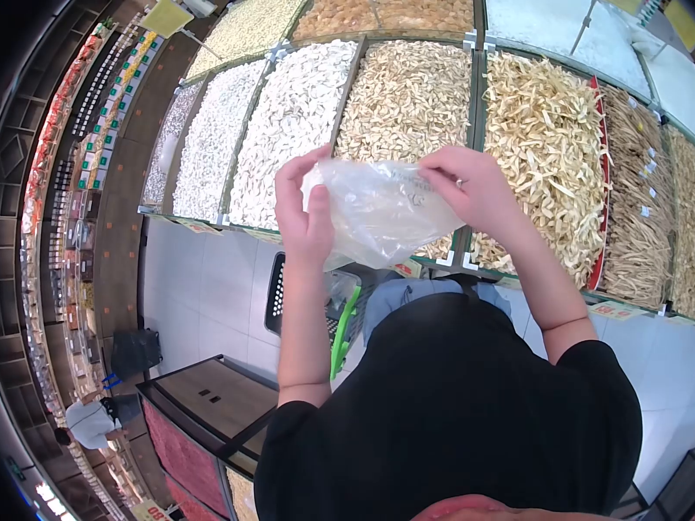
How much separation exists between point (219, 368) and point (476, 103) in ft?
6.204

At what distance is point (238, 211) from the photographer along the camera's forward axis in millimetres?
838

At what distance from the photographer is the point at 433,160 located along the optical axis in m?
0.267

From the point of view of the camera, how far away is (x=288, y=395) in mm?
365

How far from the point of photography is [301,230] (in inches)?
11.37

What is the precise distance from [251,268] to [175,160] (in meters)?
0.996

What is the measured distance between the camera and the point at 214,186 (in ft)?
2.997

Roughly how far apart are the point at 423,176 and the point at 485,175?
0.240 ft

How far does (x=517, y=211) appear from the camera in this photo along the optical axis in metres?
0.247

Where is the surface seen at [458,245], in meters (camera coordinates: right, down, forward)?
(0.290, -0.042, 0.664)

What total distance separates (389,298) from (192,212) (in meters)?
0.823

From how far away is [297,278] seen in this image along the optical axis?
333 mm

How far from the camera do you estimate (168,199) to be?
975 millimetres

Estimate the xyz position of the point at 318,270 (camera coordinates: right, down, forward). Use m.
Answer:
(-0.035, 0.012, 0.331)

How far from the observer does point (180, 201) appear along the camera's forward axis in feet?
3.227

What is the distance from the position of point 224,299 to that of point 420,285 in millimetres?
1688

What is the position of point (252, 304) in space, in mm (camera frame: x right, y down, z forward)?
(-700, 317, 1858)
